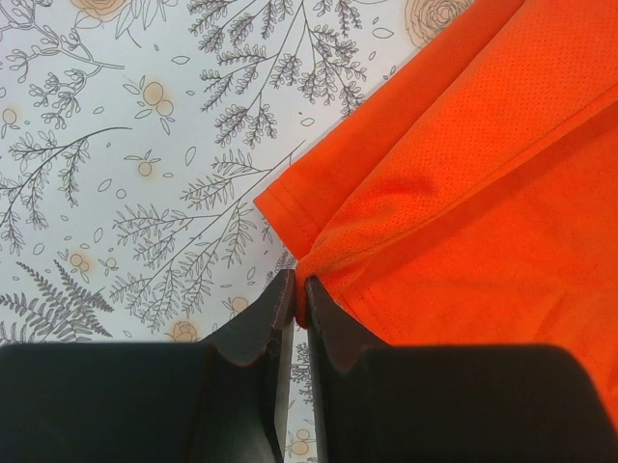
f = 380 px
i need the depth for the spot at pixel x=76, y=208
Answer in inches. Around 9.1 inches.
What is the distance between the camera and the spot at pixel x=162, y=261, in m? Around 0.231 metres.
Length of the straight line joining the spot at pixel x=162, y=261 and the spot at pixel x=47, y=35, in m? Around 0.142 metres.
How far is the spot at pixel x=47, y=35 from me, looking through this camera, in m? Around 0.210 metres.
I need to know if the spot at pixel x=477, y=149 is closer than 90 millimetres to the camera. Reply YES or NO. NO.
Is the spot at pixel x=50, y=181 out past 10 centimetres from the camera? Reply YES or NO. YES.
